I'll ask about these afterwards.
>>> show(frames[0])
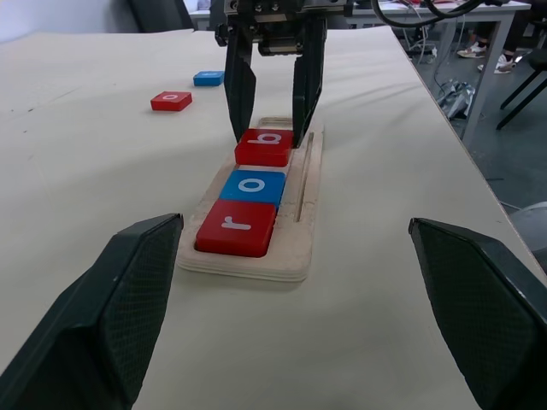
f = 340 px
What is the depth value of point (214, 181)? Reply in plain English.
Approximately 19.1 centimetres.
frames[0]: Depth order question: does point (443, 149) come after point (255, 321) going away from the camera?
yes
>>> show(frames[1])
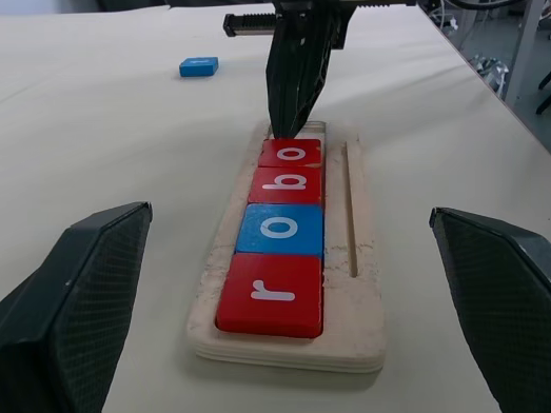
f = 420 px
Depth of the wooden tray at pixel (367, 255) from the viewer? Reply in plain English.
I'd estimate 14.8 centimetres.
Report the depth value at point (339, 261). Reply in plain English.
Roughly 14.5 centimetres.
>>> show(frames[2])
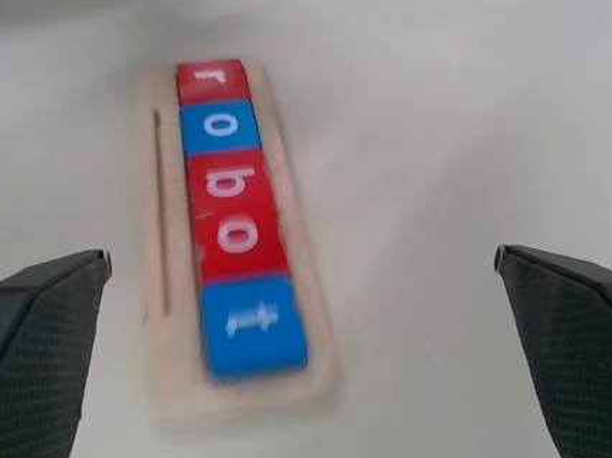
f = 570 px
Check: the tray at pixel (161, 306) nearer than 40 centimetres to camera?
yes
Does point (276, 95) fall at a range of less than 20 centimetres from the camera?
no
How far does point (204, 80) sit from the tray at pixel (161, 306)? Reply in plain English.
approx 11.7 centimetres
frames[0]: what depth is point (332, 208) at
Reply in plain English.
Point (332, 208) sits about 18.7 centimetres away.
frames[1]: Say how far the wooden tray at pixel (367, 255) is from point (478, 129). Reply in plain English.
~15.8 centimetres
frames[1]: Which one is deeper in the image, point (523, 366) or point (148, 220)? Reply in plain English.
Point (148, 220) is farther.
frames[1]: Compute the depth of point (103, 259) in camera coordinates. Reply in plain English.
It's about 7.1 centimetres away.
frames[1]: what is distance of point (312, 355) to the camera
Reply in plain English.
Maybe 11.6 centimetres.
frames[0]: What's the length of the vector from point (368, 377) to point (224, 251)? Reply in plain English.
Looks like 7.1 centimetres.
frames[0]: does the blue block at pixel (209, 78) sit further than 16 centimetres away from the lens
yes
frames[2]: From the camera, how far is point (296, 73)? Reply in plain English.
Close to 27.7 centimetres.
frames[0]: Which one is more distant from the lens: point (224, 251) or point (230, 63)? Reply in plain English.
Point (230, 63) is further away.
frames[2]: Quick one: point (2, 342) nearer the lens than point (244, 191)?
yes
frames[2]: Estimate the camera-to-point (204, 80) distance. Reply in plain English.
About 26.4 centimetres from the camera.
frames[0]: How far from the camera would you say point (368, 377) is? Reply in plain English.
Maybe 10.0 centimetres.
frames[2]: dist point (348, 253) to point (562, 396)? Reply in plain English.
I get 13.0 centimetres.
